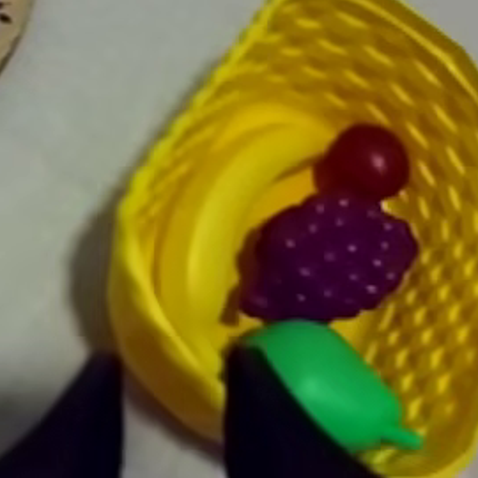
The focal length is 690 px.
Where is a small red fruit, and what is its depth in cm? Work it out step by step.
Position in the image: (362, 160)
Edge pixels: (324, 153), (409, 171)
Span in the image = √((409 - 324)² + (171 - 153)²) = 87 px
Physical span ≈ 4.9 cm
Depth = focal length × physical span / span in the image = 690 × 4.9 / 87 = 38.9 cm
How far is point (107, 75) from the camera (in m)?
0.367
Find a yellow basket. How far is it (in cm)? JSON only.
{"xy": [422, 96], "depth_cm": 35.9}
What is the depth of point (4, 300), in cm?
30.8
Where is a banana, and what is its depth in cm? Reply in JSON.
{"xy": [229, 215], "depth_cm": 35.2}
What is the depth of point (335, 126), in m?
0.400
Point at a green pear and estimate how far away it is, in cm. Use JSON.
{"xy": [331, 383], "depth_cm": 29.1}
